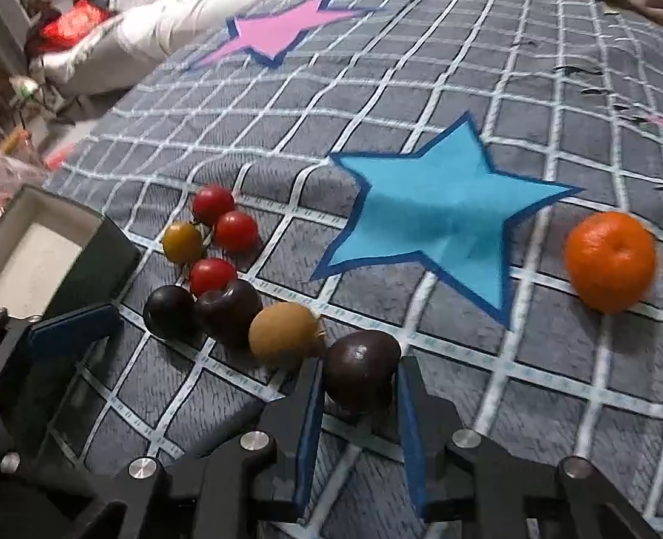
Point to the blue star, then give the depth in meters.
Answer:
(440, 220), 0.159 meters

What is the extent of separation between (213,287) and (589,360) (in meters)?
0.156

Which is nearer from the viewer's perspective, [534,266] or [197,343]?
[534,266]

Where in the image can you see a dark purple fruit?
(361,369)

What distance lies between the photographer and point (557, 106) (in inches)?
7.32

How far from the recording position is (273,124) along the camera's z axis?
9.45 inches

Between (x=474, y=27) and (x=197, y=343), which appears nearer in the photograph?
(x=197, y=343)

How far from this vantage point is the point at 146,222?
0.221 m

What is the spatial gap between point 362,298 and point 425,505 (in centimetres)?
9.9

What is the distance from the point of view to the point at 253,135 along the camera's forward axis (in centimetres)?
23.8

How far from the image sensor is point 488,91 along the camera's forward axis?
20.8 centimetres

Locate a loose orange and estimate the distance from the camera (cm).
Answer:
(609,260), 10.5 cm

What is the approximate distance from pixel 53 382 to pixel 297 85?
0.857 feet

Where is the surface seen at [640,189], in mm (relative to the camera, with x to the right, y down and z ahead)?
(159, -43, 141)

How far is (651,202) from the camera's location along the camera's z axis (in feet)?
0.440

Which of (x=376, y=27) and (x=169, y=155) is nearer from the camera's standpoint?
(x=169, y=155)

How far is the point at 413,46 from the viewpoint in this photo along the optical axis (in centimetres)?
26.2

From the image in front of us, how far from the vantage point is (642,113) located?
170 mm

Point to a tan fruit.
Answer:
(285, 334)

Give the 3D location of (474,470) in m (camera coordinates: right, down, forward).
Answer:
(0.029, 0.041, 0.064)

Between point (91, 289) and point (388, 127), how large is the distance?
0.641 ft
